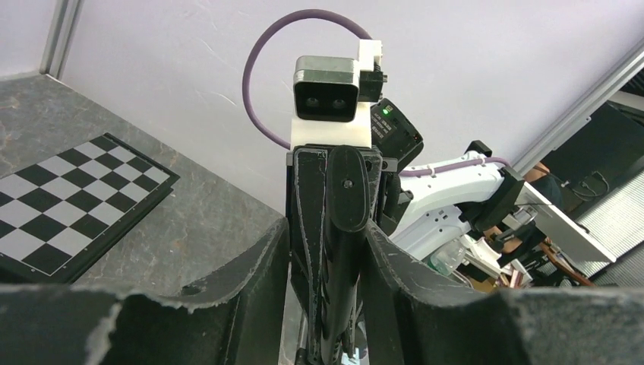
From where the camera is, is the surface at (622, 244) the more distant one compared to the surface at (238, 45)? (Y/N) Y
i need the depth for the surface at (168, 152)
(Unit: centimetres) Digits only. 75.7
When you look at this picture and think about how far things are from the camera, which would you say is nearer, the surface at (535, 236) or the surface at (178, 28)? surface at (178, 28)
